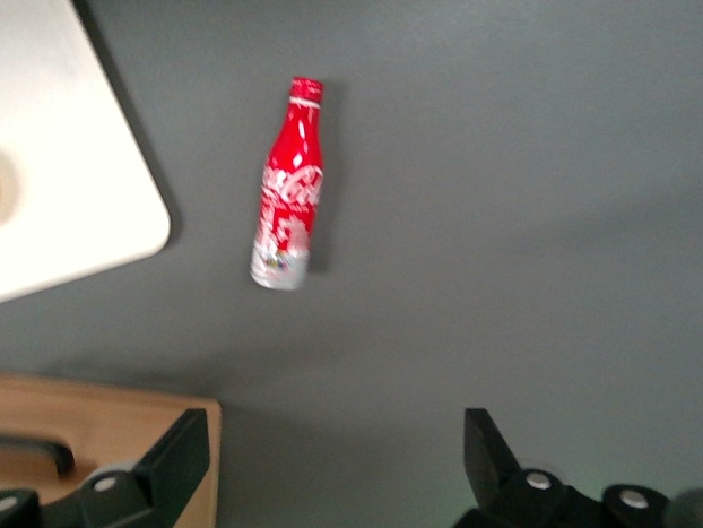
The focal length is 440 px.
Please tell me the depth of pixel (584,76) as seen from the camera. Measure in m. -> approximately 0.400 metres
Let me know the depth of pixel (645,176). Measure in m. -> approximately 0.428 metres
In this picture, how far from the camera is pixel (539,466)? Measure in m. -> approximately 0.536 metres
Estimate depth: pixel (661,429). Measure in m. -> approximately 0.522 metres
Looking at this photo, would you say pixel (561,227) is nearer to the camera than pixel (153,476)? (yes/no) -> no
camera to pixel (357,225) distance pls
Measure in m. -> approximately 0.439 metres
